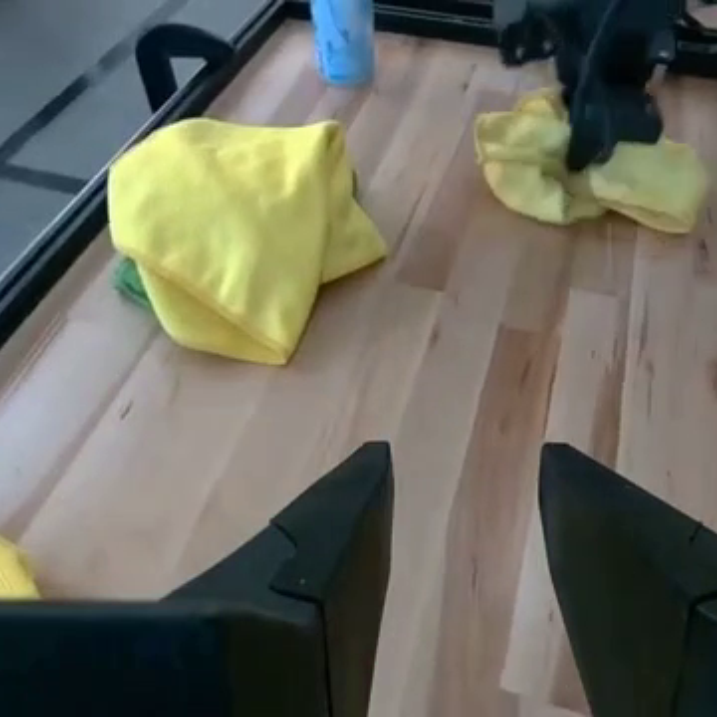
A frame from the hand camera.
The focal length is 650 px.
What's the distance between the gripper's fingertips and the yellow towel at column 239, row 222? My estimate: 351 mm.
